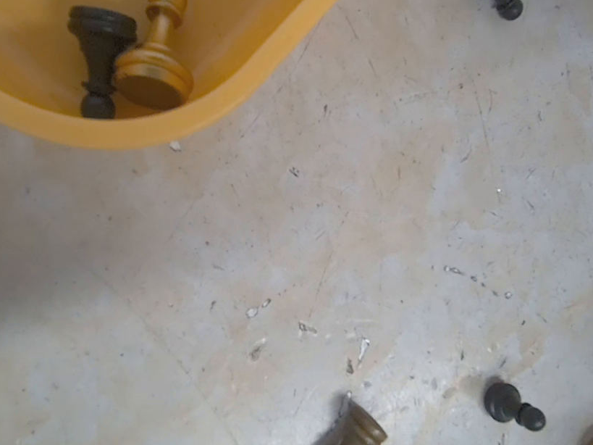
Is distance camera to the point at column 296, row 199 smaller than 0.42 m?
yep
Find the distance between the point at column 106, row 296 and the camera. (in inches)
Along the camera's viewing axis, the point at column 106, row 296 is 6.4 in out.
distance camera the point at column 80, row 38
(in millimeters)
The camera sees the point at column 80, row 38 at a depth of 145 mm.
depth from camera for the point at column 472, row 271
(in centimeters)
The depth of the point at column 472, row 271 is 21.0 cm.
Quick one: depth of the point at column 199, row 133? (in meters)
The z-distance from the camera to the point at column 199, row 133 is 0.171 m.
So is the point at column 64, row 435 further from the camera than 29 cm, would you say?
nope
